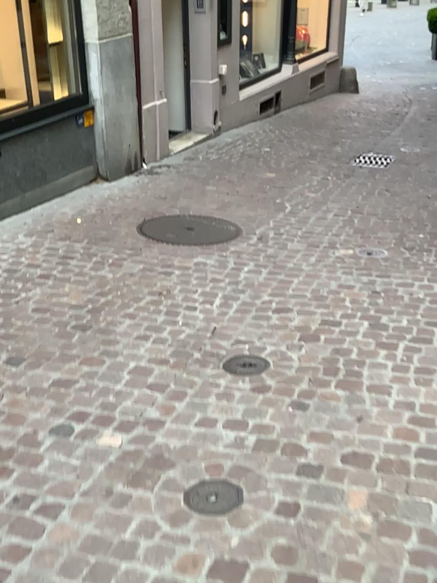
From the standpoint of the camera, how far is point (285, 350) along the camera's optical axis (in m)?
3.47

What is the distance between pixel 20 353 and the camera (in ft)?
11.2

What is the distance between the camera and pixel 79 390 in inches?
123

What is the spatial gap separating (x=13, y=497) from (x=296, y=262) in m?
2.56

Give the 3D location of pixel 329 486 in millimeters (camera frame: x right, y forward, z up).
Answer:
(359, 2500, -629)

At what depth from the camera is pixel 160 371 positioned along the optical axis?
3.29m

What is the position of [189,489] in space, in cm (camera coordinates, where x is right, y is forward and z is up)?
(-9, 251, -64)

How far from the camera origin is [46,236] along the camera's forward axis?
4938mm

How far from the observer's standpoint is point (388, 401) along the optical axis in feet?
9.83

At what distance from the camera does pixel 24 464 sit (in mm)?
2636

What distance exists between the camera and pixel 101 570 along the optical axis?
215 centimetres

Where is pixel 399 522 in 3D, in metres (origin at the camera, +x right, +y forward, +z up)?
(0.54, 2.31, -0.69)

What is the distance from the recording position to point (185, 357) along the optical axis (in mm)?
3418
